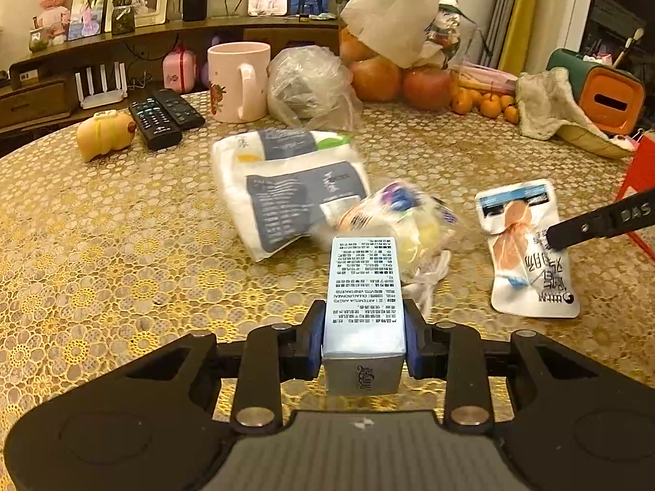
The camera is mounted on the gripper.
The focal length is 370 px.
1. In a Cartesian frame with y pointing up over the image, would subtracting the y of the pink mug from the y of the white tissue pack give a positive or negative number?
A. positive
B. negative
B
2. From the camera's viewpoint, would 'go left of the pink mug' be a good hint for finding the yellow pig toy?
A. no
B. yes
B
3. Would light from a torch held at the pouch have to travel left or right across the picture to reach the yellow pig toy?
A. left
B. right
A
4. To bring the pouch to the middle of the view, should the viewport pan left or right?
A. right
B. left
A
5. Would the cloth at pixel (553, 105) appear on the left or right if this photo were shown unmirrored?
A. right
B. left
A
